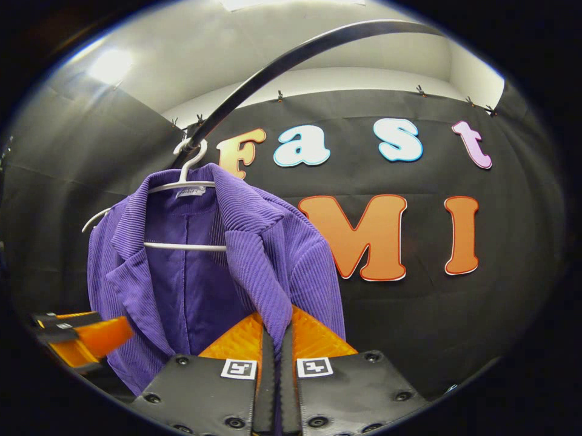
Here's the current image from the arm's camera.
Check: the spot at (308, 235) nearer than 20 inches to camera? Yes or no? yes
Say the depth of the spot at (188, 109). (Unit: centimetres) about 177.0 centimetres
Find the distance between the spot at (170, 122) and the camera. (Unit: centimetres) about 100.3 centimetres
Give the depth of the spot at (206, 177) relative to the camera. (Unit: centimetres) about 26.5 centimetres
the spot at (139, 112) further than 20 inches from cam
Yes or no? yes
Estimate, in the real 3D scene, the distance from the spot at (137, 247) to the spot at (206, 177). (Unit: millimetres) about 158 millimetres
